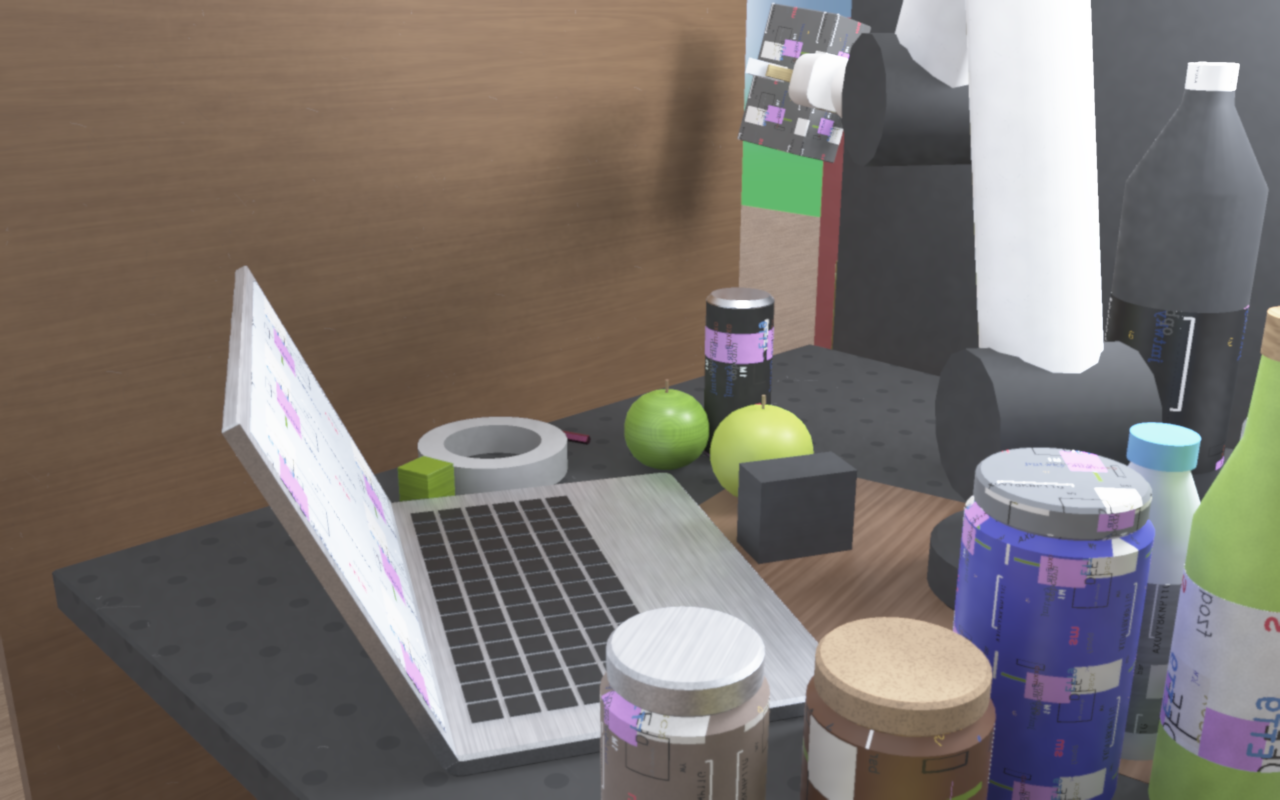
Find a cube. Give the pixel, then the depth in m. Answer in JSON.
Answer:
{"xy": [426, 479], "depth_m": 0.852}

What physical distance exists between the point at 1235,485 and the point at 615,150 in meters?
0.790

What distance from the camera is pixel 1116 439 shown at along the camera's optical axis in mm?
668

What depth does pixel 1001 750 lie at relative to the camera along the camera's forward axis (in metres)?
0.525

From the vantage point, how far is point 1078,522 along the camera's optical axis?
485mm

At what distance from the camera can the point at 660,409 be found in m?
0.908

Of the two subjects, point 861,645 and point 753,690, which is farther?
point 861,645

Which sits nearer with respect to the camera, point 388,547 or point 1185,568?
point 1185,568

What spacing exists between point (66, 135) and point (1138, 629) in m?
0.738

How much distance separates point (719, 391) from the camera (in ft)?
3.042

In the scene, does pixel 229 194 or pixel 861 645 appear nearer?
pixel 861 645

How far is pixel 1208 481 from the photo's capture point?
2.725 feet

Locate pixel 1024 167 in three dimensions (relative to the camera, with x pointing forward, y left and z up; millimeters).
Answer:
(673, -217, 131)

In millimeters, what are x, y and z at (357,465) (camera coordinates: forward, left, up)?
(771, 182, -42)

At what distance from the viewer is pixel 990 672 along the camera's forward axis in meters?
0.464

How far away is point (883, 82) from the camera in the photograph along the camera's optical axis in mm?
781

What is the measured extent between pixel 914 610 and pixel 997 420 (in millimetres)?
135

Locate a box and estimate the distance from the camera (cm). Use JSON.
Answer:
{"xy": [772, 98], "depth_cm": 111.8}

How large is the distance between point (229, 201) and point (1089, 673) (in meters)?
0.702
